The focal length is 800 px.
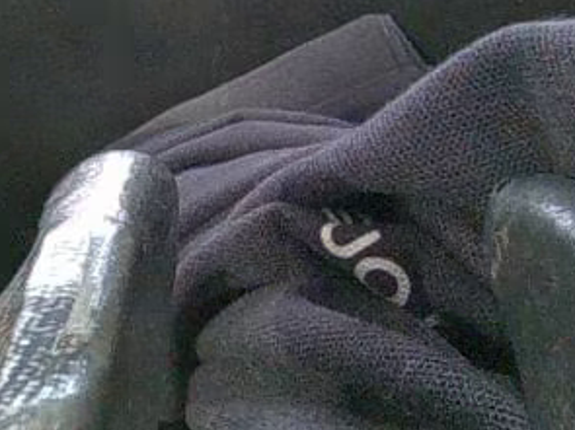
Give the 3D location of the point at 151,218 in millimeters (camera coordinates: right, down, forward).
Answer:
(-14, 0, 82)

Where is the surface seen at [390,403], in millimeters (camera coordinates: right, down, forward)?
(14, 25, 113)

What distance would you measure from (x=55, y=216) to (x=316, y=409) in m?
0.06

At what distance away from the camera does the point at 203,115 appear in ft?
0.73

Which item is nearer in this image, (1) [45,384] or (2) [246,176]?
(1) [45,384]

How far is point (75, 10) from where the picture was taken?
0.27 metres

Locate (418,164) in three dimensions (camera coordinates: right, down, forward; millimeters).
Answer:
(18, -7, 113)

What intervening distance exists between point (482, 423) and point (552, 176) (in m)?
0.03

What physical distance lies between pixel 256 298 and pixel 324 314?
17 millimetres

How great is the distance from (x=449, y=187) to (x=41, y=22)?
0.641 feet

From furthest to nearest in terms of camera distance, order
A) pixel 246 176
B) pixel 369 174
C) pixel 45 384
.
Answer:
pixel 246 176
pixel 369 174
pixel 45 384

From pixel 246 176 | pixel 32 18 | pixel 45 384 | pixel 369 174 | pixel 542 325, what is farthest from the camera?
pixel 32 18

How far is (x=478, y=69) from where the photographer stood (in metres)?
0.10

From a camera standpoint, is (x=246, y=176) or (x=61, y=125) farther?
(x=61, y=125)

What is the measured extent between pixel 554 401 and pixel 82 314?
1.94 inches

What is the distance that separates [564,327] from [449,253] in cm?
3.8

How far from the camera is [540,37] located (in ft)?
0.31

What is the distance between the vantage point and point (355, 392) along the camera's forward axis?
117 mm

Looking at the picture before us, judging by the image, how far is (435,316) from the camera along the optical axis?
0.400 feet

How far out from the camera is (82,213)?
7.6 centimetres

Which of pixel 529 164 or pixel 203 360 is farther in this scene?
pixel 203 360

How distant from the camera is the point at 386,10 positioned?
0.26m

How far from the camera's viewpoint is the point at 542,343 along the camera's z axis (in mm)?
88
